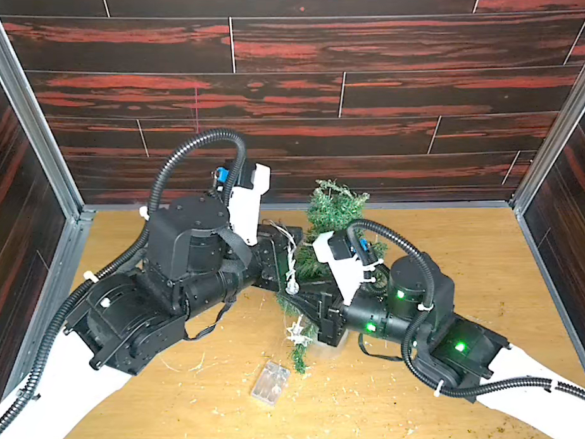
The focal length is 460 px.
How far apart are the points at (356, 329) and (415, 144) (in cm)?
64.1
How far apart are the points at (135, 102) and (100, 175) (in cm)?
28.3
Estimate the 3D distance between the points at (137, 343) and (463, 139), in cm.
94.5
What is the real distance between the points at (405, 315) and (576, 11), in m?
0.747
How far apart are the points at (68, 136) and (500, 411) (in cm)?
102.1
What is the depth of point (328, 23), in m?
0.871
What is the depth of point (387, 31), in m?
0.885
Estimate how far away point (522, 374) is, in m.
0.500
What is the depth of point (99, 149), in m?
1.114
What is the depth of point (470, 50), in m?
0.919
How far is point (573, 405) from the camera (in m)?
0.463
